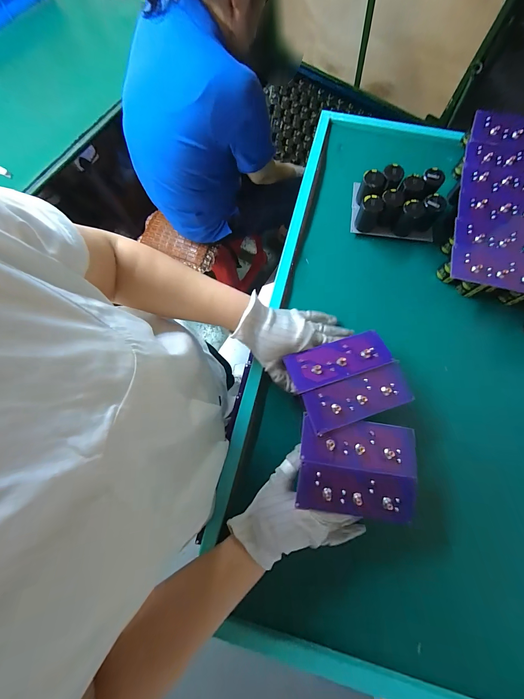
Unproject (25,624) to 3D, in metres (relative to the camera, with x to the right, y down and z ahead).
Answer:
(-0.114, 0.130, 0.155)

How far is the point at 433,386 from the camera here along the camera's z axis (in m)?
0.49

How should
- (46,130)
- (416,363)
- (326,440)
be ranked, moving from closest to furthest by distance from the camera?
(326,440)
(416,363)
(46,130)

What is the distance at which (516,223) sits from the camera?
40.7cm

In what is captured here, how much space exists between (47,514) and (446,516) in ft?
1.57

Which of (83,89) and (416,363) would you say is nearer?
(416,363)

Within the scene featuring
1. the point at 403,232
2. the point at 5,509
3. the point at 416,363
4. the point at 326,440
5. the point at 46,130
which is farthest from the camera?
the point at 46,130

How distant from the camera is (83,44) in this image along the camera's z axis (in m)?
1.00

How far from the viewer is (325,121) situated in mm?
512

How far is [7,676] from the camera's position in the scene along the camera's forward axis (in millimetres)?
149

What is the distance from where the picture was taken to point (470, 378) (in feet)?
1.54

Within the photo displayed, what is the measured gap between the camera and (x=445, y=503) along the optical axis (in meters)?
0.43

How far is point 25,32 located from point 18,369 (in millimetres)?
1664

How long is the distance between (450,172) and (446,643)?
2.318 ft

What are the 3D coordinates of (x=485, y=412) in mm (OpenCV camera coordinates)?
(363, 96, 453)

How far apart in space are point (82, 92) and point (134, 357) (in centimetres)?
143.0

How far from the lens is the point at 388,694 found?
1.137 ft

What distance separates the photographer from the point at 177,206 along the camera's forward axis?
787 mm

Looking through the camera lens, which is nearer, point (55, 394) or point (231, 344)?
point (55, 394)

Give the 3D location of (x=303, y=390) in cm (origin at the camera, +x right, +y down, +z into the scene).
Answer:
(5.4, 4.6, 35.5)

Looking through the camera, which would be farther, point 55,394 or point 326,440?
point 326,440

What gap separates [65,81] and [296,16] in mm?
976

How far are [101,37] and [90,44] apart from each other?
0.171 feet
